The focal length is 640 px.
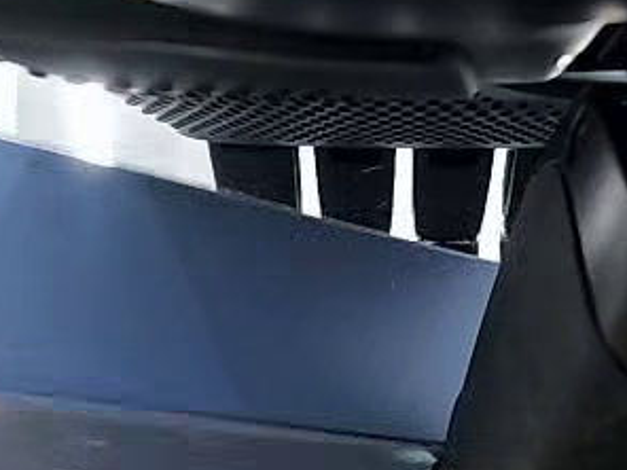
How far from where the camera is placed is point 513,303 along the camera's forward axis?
72 millimetres

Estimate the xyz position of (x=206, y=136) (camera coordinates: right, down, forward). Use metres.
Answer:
(-0.014, -0.013, 0.091)

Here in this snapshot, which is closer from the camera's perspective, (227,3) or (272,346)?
(227,3)

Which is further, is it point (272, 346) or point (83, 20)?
point (272, 346)

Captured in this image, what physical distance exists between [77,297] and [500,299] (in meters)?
0.055

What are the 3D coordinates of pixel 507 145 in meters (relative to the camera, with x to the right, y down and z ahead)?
(0.027, -0.013, 0.088)

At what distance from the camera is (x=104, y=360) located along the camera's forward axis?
88 millimetres

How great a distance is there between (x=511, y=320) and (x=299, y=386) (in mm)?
34

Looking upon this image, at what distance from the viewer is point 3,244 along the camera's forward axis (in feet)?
0.298

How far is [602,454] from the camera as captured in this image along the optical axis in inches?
2.47

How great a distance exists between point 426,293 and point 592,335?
0.045 m

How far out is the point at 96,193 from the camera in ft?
0.318

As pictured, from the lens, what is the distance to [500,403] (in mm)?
74

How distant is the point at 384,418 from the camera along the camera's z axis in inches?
3.69

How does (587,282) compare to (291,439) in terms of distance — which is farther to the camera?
(291,439)

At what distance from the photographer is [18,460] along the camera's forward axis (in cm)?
10.6

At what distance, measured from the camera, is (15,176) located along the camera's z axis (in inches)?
3.73

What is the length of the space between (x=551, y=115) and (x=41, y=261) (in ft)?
0.228

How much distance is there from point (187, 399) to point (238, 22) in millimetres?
51

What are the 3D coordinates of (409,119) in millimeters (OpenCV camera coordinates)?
(13, -15, 83)
